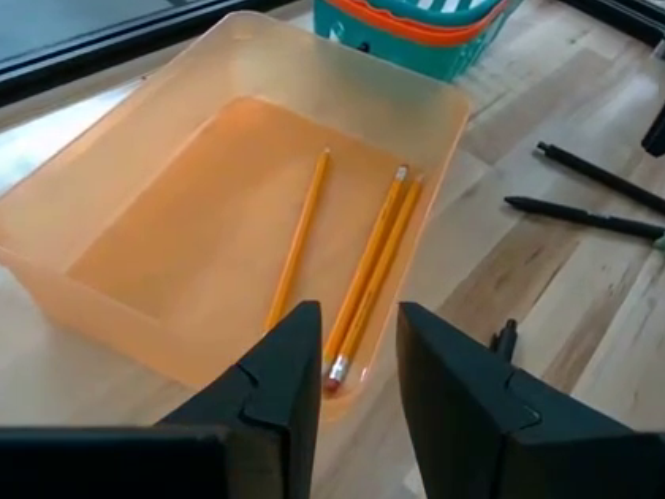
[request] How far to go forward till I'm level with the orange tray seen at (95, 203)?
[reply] About 7.5 inches.
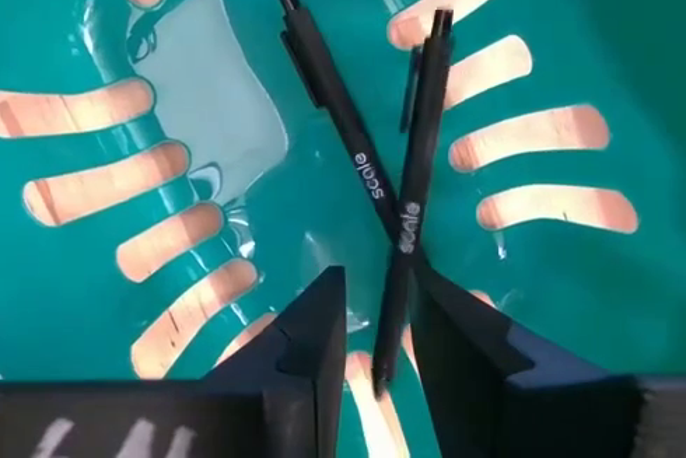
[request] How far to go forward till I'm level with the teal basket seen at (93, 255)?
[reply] About 0.9 inches.
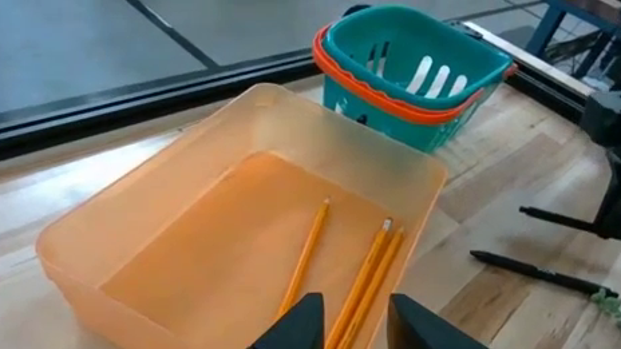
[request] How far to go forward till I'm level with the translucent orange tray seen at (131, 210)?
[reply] About 7.3 inches.
